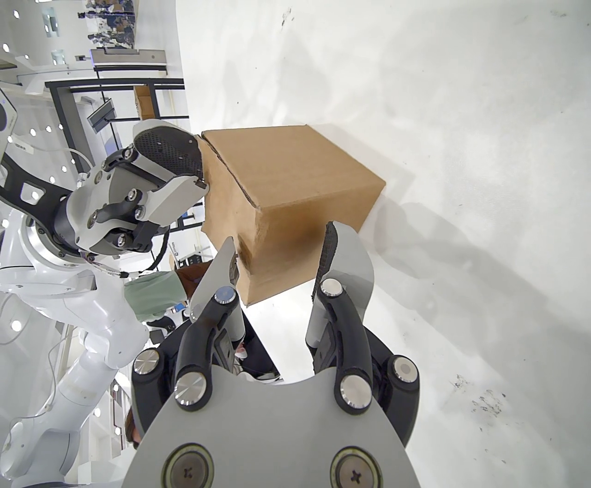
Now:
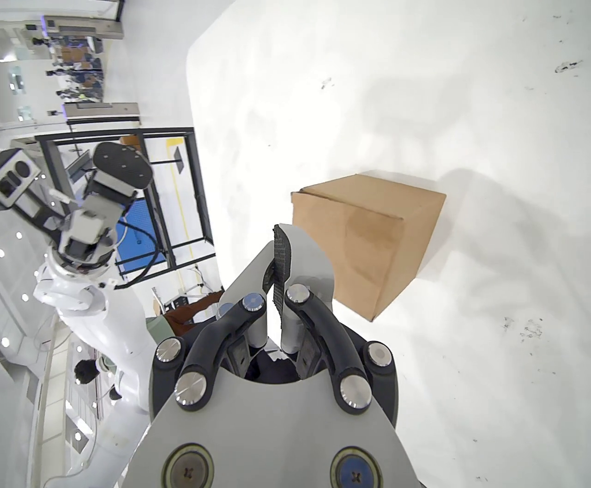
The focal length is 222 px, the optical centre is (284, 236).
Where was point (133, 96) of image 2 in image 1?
[161, 43]
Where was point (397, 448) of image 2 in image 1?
on the gripper
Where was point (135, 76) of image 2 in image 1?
[164, 22]
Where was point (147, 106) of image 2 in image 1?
[173, 54]
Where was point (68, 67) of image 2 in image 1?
[100, 9]
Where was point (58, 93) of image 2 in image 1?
[90, 37]
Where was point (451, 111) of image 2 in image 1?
[429, 52]
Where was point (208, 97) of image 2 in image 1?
[192, 41]
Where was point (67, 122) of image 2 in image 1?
[94, 68]
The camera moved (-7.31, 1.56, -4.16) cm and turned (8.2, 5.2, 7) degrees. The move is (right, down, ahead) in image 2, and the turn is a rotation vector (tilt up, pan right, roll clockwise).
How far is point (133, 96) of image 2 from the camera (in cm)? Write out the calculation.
Same point in image 1: (161, 43)
Lens distortion: too large to triangulate
Depth ~ 328.6 cm
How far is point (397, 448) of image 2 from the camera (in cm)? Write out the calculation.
Same point in image 1: it moves with the camera, so can't triangulate
Depth ~ 4.8 cm
